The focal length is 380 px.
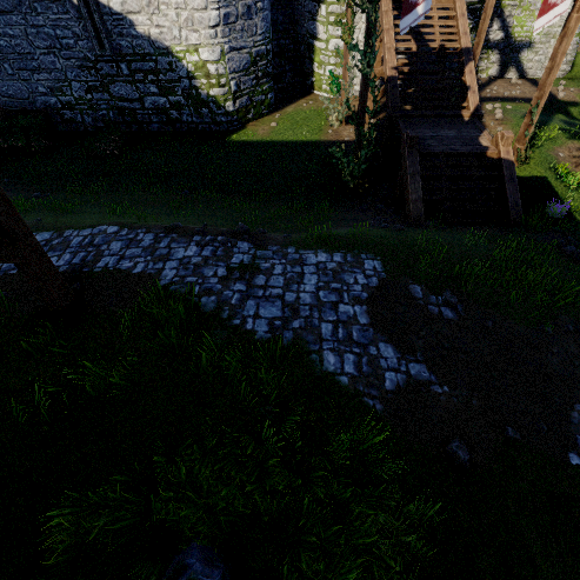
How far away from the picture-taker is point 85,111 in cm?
1801

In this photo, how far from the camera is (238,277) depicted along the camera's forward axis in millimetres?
7393

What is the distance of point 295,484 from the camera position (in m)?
4.79

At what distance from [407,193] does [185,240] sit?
6919 mm

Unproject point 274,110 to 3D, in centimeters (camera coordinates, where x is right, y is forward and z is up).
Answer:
(-79, 1989, 973)

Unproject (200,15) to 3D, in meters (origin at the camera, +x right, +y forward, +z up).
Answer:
(-3.57, 14.88, 11.06)

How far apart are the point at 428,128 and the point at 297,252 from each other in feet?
26.9

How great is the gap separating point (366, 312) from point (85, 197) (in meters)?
12.2

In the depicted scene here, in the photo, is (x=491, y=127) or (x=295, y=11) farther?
(x=295, y=11)

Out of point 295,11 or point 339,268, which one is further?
point 295,11

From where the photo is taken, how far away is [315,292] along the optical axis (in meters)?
7.16

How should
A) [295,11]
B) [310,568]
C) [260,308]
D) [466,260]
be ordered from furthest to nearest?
[295,11]
[466,260]
[260,308]
[310,568]

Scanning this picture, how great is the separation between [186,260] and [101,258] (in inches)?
74.8

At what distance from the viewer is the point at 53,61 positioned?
647 inches

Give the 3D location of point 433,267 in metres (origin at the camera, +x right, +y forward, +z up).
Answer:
(3.15, 8.02, 0.51)

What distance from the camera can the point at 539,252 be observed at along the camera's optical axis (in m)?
9.46

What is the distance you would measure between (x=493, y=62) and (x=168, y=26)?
1801 cm

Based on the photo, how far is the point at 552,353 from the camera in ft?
23.4

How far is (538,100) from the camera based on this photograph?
1140cm

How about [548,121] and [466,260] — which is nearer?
[466,260]

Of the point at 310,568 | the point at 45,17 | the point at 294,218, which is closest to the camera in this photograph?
the point at 310,568

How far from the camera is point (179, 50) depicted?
52.0 ft

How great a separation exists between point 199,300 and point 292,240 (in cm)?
302
